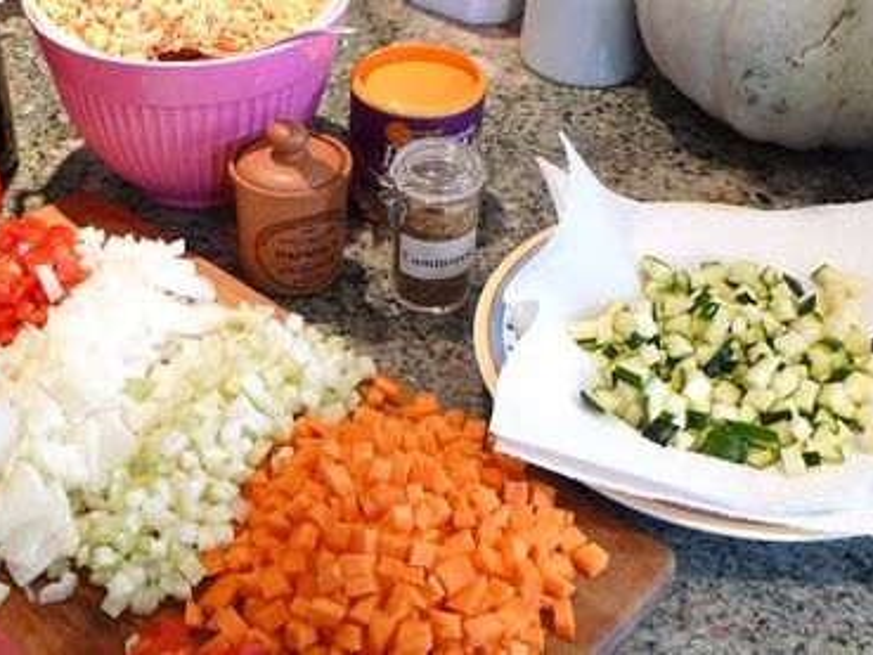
Between the orange canister @ (x=408, y=107) and the spot at (x=296, y=561), the one lying at greater depth is the orange canister @ (x=408, y=107).
As far as I can tell, the white ceramic plate is 81.6 centimetres from the camera.
From the orange canister @ (x=408, y=107) to the white ceramic plate @ (x=495, y=355) it is 15.2 centimetres.
